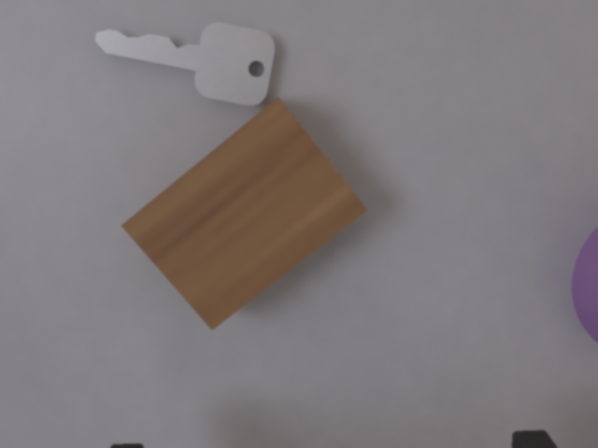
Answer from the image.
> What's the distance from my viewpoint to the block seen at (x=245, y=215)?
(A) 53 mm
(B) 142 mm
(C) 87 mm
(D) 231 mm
B
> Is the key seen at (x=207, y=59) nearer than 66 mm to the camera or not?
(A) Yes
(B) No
B
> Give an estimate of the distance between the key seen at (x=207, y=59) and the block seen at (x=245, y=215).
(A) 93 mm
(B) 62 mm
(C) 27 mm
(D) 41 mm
D
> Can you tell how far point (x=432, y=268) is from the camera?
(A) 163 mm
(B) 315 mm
A
